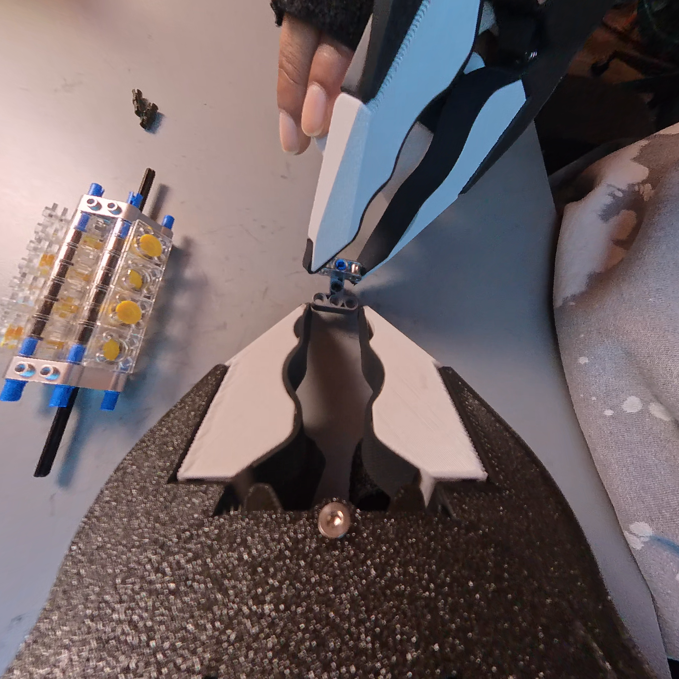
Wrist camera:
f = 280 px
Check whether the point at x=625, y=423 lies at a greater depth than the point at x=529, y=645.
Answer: Yep
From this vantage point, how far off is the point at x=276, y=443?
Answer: About 6.9 cm.
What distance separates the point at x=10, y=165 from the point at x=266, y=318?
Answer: It comes to 15.3 cm.
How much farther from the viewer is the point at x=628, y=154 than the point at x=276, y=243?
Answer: The point at x=628, y=154 is 3.4 cm farther back.
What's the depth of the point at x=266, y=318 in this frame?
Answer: Estimated at 15.1 cm.
